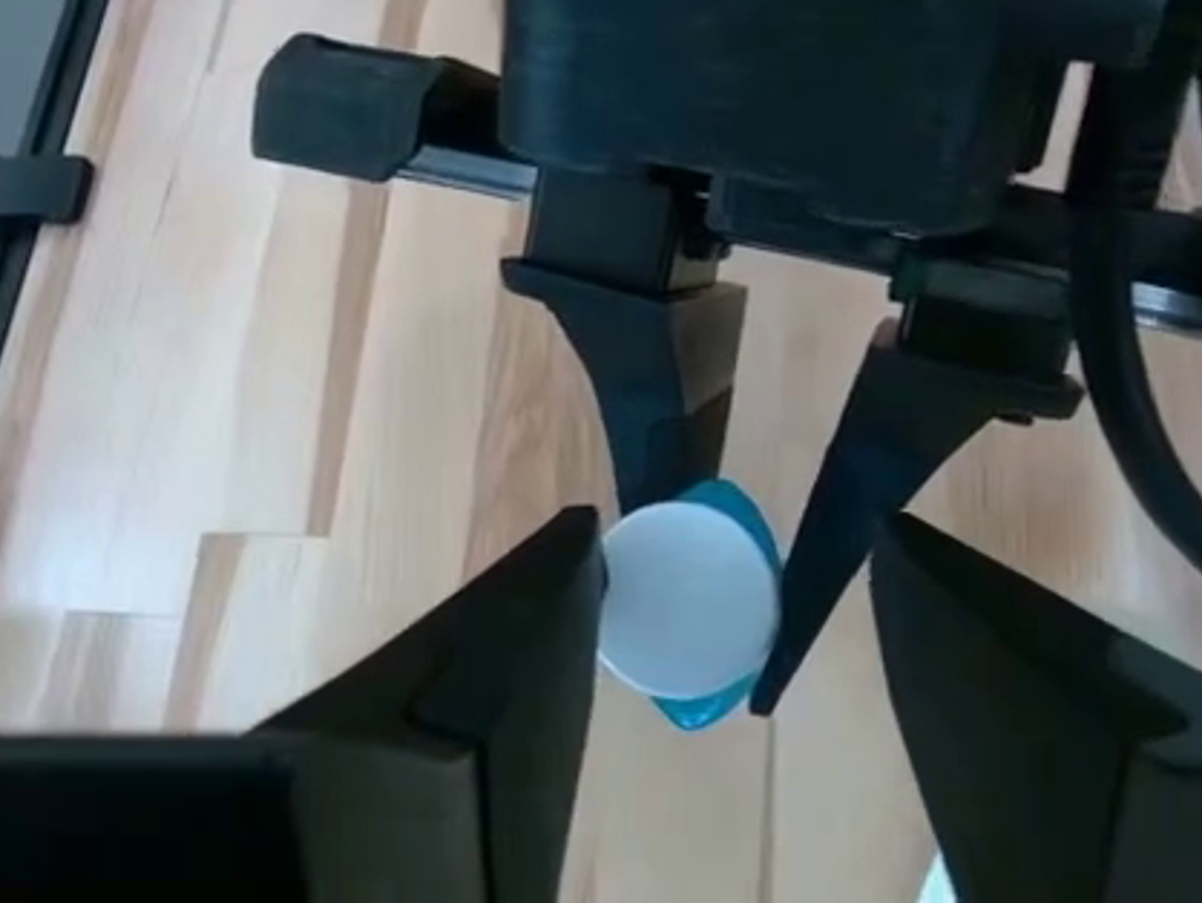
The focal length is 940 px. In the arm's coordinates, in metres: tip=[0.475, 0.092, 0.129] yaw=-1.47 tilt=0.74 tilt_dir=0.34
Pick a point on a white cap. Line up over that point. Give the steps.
White cap: pixel (688, 602)
Where the gripper would land: (738, 547)
Offset right in the picture ≈ -0.006 m
Offset up in the picture ≈ -0.006 m
Picture right, in the arm's axes = (cos(yaw), sin(yaw)) = (cos(-1.47), sin(-1.47)) = (0.101, -0.995)
Picture up, in the arm's axes = (-sin(yaw), cos(yaw)) = (0.995, 0.101)
Move = offset right × picture right + offset up × picture up = -0.006 × (0.101, -0.995) + (-0.006) × (0.995, 0.101) = (-0.007, 0.005) m
Target = tip + move = (0.475, 0.092) + (-0.007, 0.005) = (0.468, 0.097) m
Distance to move = √((-0.007)² + 0.005²) = 0.009 m
Lined up before the move (within 0.02 m)? 0.009 < 0.02, so yes
